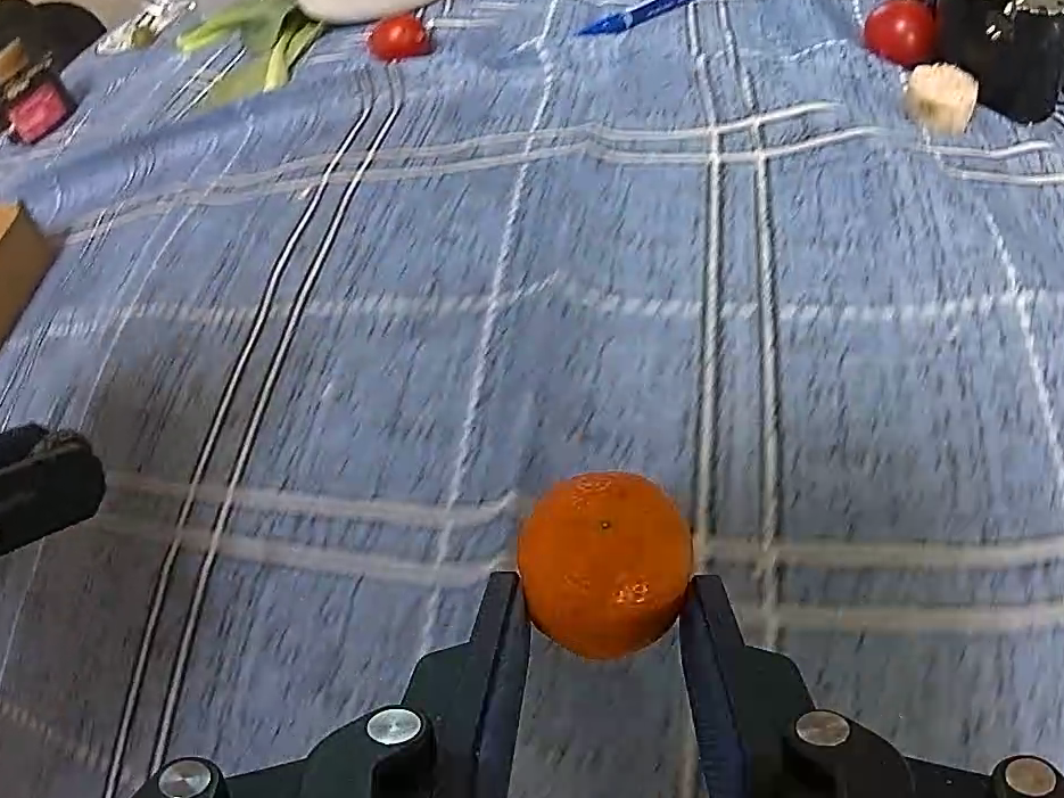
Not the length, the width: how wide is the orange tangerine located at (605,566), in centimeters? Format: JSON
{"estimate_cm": 3.0}
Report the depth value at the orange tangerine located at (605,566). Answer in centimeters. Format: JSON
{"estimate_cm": 11.0}
